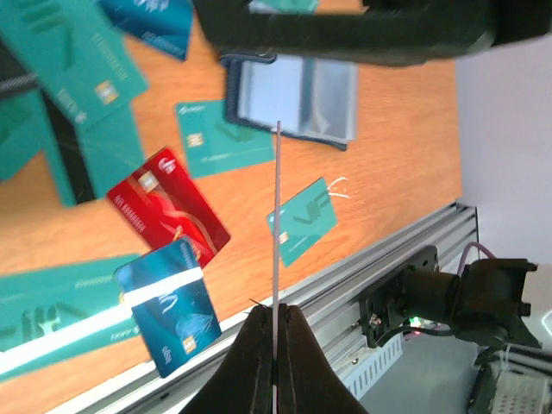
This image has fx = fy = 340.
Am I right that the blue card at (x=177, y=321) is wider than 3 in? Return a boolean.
false

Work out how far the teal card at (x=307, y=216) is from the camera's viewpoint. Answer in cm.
32.6

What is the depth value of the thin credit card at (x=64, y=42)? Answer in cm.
18.4

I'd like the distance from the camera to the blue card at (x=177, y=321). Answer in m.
0.235

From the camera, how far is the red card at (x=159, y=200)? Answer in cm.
22.6

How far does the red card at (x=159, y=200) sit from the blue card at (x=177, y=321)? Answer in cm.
8.5

